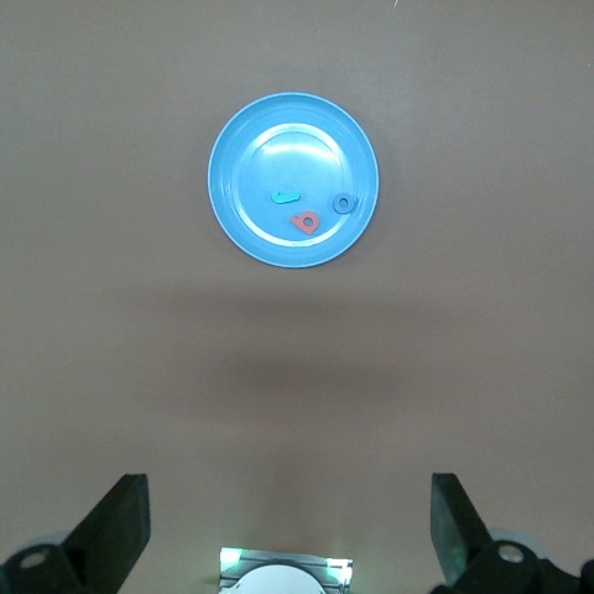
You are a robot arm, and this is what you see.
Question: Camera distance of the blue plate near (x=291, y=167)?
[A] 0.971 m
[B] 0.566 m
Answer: B

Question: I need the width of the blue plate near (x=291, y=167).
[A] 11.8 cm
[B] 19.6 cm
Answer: B

